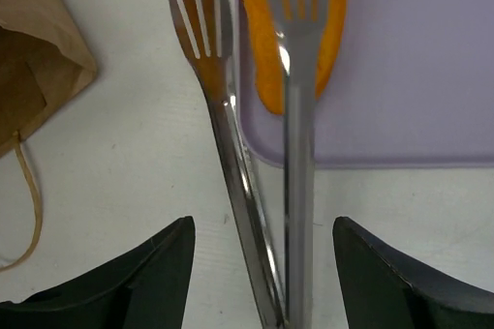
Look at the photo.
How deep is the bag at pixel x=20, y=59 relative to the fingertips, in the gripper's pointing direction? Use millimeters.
Around 168 millimeters to go.
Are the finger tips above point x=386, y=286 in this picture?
Yes.
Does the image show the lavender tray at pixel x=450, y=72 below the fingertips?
No.
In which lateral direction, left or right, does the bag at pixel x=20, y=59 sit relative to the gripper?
It's left for the bag at pixel x=20, y=59.
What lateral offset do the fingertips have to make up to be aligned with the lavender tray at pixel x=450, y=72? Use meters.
It's 0.119 meters to the right.
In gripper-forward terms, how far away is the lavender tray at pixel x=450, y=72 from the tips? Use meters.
Approx. 0.119 meters.
